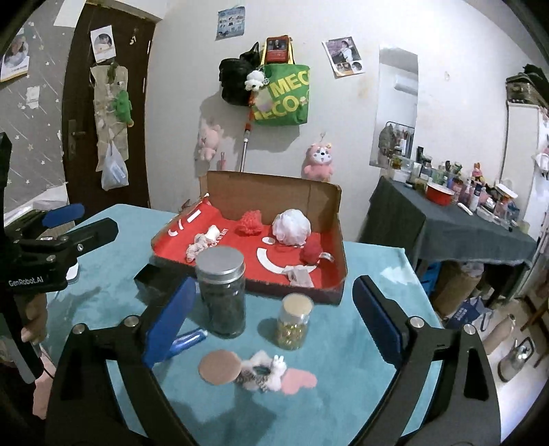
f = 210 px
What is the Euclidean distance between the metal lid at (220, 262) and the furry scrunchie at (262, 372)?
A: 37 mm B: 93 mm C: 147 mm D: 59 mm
C
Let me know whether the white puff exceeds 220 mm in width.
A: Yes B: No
B
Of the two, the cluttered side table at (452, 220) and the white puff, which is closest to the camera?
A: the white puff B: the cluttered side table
A
